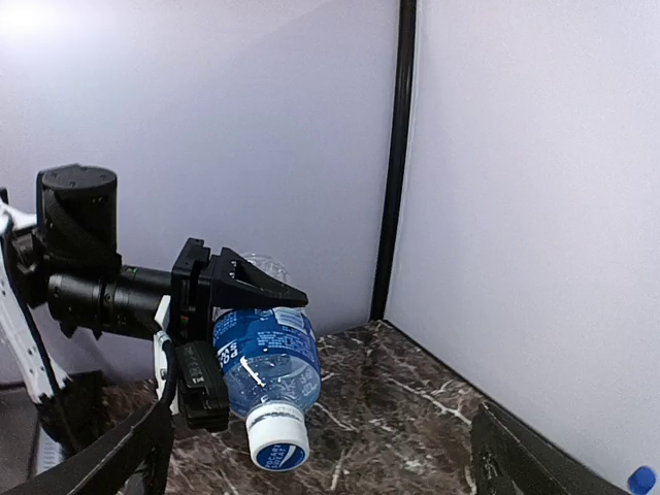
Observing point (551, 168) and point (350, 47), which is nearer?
point (551, 168)

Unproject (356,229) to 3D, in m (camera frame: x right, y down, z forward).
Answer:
(0.087, -0.045, 0.848)

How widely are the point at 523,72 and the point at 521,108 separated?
7.0cm

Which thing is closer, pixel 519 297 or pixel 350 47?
pixel 519 297

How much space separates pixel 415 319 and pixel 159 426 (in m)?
0.835

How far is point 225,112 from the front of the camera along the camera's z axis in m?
0.596

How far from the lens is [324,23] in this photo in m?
0.626

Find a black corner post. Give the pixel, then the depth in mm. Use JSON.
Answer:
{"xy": [397, 155], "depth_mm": 817}

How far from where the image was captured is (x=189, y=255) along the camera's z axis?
0.795 feet

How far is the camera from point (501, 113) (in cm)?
58.1

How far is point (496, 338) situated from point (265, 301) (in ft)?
1.919

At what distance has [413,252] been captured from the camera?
2.773ft

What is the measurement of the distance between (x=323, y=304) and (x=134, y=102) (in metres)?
0.619

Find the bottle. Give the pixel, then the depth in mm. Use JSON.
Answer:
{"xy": [266, 352], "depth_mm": 194}

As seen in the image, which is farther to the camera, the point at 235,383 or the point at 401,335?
the point at 401,335

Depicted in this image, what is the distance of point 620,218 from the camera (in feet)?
1.357

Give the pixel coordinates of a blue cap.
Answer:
(641, 480)

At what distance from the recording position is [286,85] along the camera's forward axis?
2.088ft

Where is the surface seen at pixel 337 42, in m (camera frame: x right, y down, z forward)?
(0.037, -0.432, 0.657)

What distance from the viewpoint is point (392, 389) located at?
67.4 centimetres
